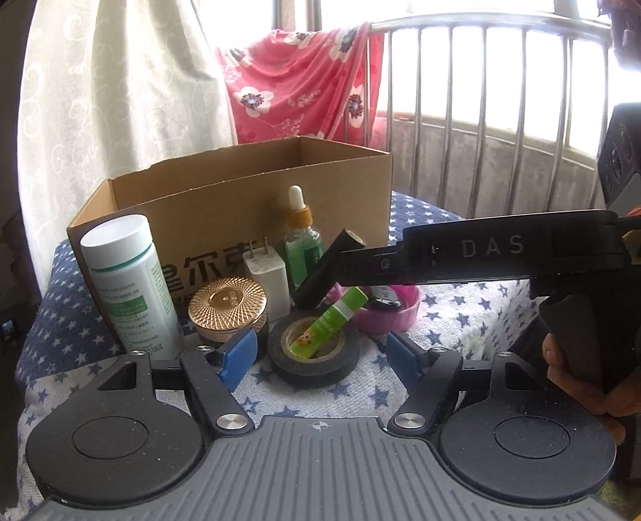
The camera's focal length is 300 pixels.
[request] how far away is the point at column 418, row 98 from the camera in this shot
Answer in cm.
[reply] That's 100.5 cm.
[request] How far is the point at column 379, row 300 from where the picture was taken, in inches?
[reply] It's 8.4 in away.
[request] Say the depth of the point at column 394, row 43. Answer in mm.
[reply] 985 mm, roughly.
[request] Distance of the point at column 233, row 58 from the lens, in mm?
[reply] About 1375 mm from the camera.
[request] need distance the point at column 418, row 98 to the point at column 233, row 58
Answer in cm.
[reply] It comes to 110.0 cm.
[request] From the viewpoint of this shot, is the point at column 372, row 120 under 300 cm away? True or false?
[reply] True
